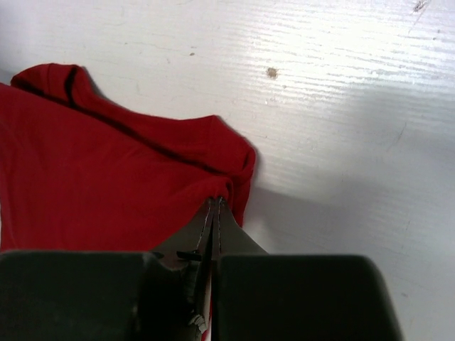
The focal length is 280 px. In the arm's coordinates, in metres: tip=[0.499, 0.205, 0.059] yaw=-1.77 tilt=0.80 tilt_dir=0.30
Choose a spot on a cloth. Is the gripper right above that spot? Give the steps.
Cloth: at (98, 175)
Going straight down, the gripper lands at: (241, 190)
Error right in the picture ≈ -0.117 m
Error up in the picture ≈ 0.000 m
Picture right, in the arm's axes = (cos(yaw), sin(yaw)) = (cos(-1.77), sin(-1.77)) = (-0.198, -0.980)
Picture up, in the arm's axes = (-sin(yaw), cos(yaw)) = (0.980, -0.198)
Move = error right · picture right + error up · picture up = -0.117 · (-0.198, -0.980) + 0.000 · (0.980, -0.198) = (0.023, 0.115) m
Goal = tip + move = (0.499, 0.205) + (0.023, 0.115) = (0.522, 0.320) m
Length of the move = √(0.023² + 0.115²) = 0.117 m
Lined up (within 0.02 m)? 0.117 ≥ 0.02, so no
